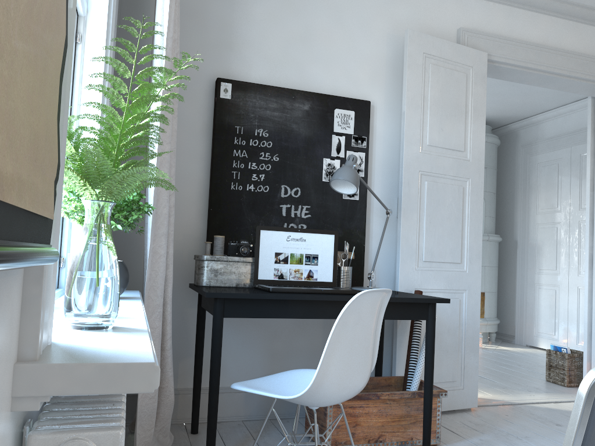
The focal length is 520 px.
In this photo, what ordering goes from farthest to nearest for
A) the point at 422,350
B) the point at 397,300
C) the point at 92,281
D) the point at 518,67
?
the point at 518,67 > the point at 422,350 > the point at 397,300 > the point at 92,281

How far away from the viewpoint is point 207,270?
2514mm

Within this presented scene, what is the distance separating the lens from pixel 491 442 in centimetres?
270

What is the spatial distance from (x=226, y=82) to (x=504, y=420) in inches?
102

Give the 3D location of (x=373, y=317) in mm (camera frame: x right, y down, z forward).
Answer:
(268, 298, 1804)

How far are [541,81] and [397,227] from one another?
176 cm

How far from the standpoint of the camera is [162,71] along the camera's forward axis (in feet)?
3.24

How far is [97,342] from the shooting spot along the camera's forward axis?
870 mm

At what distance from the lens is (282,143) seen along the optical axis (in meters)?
2.99

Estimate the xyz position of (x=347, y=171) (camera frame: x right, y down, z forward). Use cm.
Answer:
(25, -31, 259)

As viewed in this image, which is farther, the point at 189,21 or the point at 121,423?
the point at 189,21

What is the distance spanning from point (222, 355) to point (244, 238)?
67 cm

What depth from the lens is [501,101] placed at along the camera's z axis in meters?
5.84

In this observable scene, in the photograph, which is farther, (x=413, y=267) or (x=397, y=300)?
(x=413, y=267)

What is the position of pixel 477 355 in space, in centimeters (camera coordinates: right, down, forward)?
(116, 79, 332)

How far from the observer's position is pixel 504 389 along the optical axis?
155 inches

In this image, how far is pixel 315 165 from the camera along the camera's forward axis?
304cm

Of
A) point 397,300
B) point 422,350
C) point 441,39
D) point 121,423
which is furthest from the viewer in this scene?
point 441,39

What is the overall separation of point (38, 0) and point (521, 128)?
22.8 ft

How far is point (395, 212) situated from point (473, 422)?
1335mm

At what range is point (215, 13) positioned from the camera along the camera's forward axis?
2.95 m

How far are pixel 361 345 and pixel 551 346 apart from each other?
3.22 meters

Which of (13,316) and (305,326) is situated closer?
(13,316)
